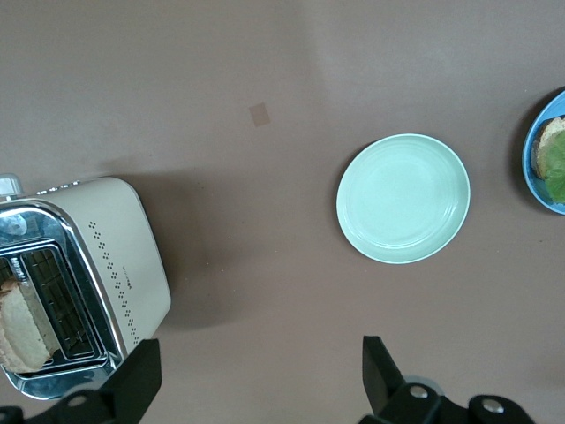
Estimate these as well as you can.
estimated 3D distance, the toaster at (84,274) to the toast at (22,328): 8.7 centimetres
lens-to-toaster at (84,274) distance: 37.4 centimetres
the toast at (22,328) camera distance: 37.0 centimetres
